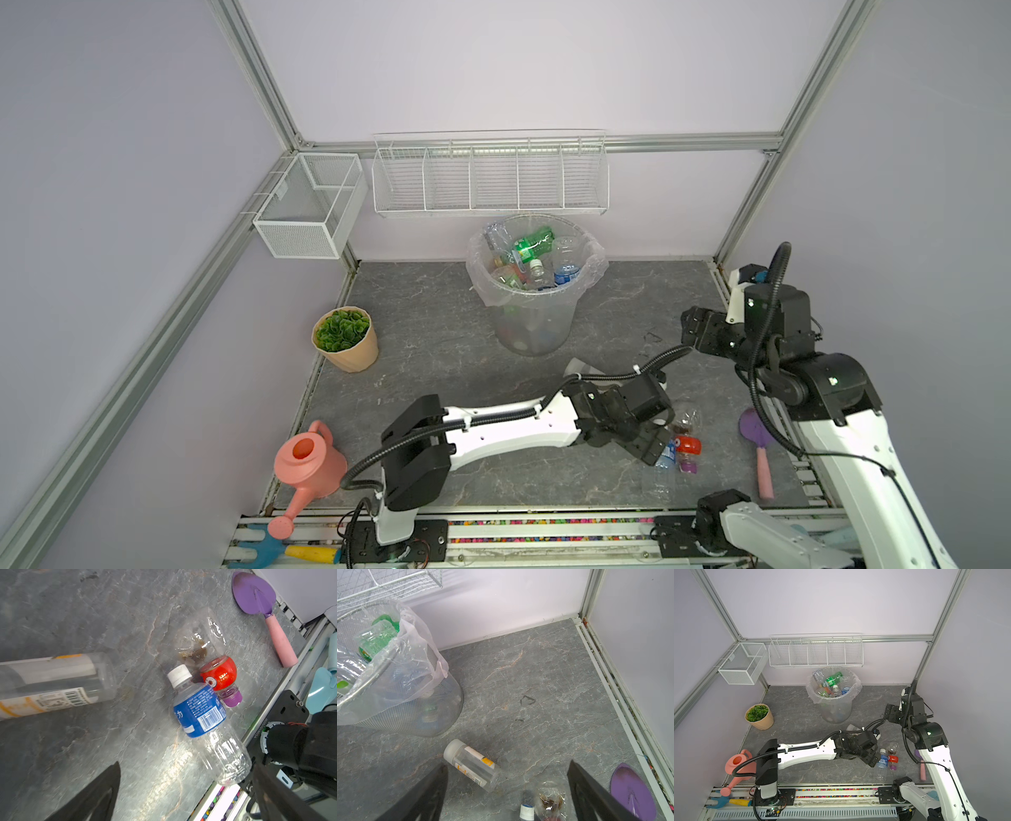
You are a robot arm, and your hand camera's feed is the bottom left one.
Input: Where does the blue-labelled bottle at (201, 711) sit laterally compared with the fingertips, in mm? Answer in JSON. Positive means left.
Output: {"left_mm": -24}
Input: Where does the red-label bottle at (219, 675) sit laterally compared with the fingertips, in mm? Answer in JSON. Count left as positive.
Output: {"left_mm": -53}
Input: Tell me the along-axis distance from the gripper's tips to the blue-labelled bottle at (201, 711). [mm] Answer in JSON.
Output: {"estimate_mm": 86}
